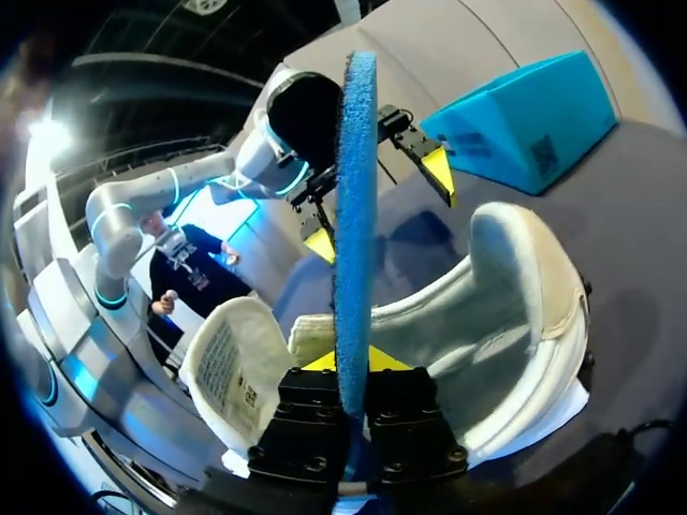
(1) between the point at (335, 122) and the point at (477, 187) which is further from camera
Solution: the point at (477, 187)
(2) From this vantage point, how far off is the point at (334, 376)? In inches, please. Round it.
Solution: about 3in
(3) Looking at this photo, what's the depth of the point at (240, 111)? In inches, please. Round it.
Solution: about 173in
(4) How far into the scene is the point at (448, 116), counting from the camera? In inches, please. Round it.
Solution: about 12in
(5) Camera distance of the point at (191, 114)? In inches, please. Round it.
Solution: about 125in
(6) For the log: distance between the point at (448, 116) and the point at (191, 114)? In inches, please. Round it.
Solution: about 228in
